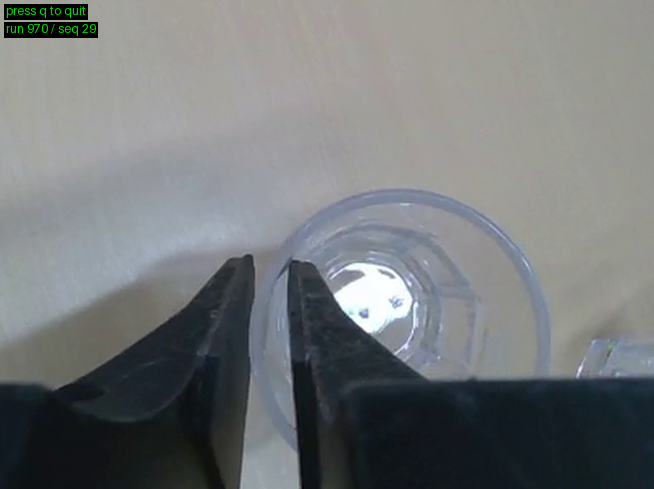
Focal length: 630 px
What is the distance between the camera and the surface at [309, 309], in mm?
109 mm.
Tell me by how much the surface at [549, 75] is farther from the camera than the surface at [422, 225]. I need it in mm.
50 mm.
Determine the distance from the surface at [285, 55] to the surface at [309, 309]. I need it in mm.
118 mm.
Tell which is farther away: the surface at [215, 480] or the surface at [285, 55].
The surface at [285, 55].
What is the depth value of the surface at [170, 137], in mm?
179 mm.
